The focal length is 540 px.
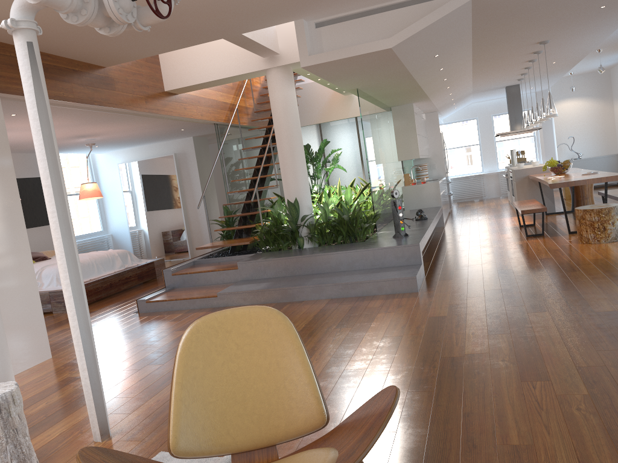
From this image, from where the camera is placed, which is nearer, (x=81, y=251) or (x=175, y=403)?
(x=175, y=403)

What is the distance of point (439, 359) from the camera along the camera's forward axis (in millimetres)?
3244

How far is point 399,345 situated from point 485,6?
10.9 ft

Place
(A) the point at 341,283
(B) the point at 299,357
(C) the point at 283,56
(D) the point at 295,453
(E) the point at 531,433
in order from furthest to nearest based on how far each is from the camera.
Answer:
(C) the point at 283,56 > (A) the point at 341,283 > (E) the point at 531,433 > (B) the point at 299,357 > (D) the point at 295,453

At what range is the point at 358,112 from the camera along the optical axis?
1043 centimetres

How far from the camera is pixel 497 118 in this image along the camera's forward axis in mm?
14048

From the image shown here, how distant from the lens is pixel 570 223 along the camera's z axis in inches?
306

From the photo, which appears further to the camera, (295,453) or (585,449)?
(585,449)

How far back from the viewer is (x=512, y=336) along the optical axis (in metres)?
3.46

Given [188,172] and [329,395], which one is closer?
[329,395]

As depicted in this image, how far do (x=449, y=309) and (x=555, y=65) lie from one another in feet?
22.7

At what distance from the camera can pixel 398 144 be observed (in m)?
9.73

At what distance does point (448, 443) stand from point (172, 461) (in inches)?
49.0

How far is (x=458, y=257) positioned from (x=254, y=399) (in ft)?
16.3

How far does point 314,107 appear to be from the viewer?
1068cm

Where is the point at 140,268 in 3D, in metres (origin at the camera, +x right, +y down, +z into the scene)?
(-2.54, 0.56, 8.08)

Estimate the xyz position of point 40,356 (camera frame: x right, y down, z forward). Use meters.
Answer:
(-2.26, 1.06, 4.52)

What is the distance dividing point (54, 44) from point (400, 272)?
12.6ft

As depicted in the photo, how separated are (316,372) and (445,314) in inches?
52.6

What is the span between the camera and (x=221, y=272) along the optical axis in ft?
20.6

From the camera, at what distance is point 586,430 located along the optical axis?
87.3 inches

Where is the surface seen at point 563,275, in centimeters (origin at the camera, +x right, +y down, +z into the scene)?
(230, 40, 485)

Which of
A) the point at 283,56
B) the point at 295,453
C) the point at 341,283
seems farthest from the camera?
the point at 283,56
